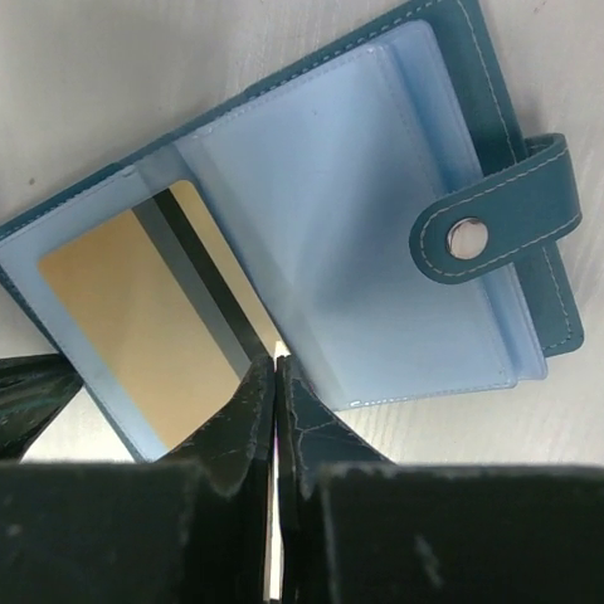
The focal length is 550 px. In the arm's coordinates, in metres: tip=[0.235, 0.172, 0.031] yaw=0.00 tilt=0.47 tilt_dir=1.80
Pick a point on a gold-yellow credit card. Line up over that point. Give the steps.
Gold-yellow credit card: at (147, 282)
Going straight down, the gripper lands at: (281, 335)
Offset right in the image: about -0.040 m
Offset up in the image: about 0.017 m
Image right, in the arm's axes = (cos(yaw), sin(yaw)) = (cos(0.00), sin(0.00)) = (1.000, 0.000)
Image up, in the arm's axes = (-sin(yaw), cos(yaw)) = (0.000, 1.000)
Move = offset right * image right + offset up * image up = -0.040 * (1.000, 0.000) + 0.017 * (0.000, 1.000) = (-0.040, 0.017) m
Goal = tip + move = (0.235, 0.172) + (-0.040, 0.017) = (0.195, 0.189) m
Length of the move = sqrt((-0.040)^2 + 0.017^2) = 0.043 m
Lined up before the move (within 0.02 m)? 0.043 >= 0.02, so no
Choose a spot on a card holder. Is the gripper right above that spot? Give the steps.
Card holder: at (332, 166)
Going straight down, the gripper lands at: (281, 335)
Offset right in the image: about 0.013 m
Offset up in the image: about 0.051 m
Image right, in the arm's axes = (cos(yaw), sin(yaw)) = (cos(0.00), sin(0.00)) = (1.000, 0.000)
Image up, in the arm's axes = (-sin(yaw), cos(yaw)) = (0.000, 1.000)
Move = offset right * image right + offset up * image up = 0.013 * (1.000, 0.000) + 0.051 * (0.000, 1.000) = (0.013, 0.051) m
Goal = tip + move = (0.235, 0.172) + (0.013, 0.051) = (0.248, 0.223) m
Length of the move = sqrt(0.013^2 + 0.051^2) = 0.053 m
Lined up (within 0.02 m)? 0.053 >= 0.02, so no
